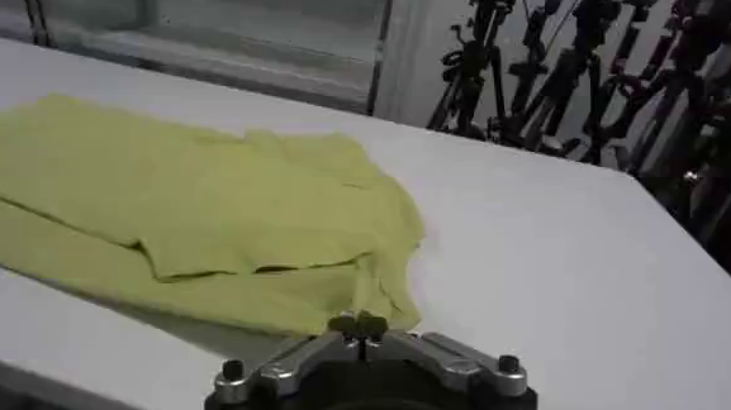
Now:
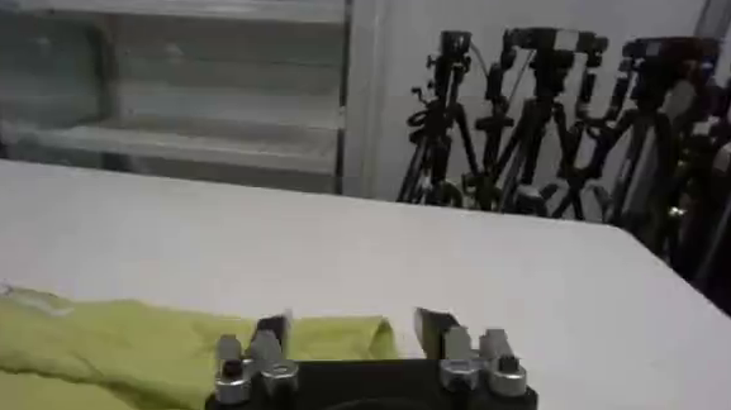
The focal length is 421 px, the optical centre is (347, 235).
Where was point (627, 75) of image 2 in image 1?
[672, 33]
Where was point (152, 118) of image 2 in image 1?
[190, 30]
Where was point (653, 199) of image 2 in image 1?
[671, 163]
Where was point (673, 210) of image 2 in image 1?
[688, 174]
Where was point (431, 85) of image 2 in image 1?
[471, 24]
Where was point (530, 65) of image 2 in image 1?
[574, 12]
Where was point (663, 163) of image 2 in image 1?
[688, 129]
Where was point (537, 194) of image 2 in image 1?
[560, 146]
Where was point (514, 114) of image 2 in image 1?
[550, 62]
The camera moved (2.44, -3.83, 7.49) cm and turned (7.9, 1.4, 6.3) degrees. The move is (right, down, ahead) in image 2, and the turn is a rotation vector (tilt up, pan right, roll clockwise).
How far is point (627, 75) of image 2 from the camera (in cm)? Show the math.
Match in image 1: (672, 33)
Lens distortion: small
Without the rotation = (672, 33) rotated by (-7.9, -1.4, -6.3) degrees = (619, 72)
Parallax in x = 619 − 627 = -8 px, too small to triangulate
Estimated depth ≈ 119.4 cm
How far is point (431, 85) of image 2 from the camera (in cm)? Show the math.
Match in image 1: (471, 24)
Lens distortion: small
Without the rotation = (471, 24) rotated by (-7.9, -1.4, -6.3) degrees = (434, 83)
Parallax in x = 434 − 431 = 3 px, too small to triangulate
Estimated depth ≈ 114.2 cm
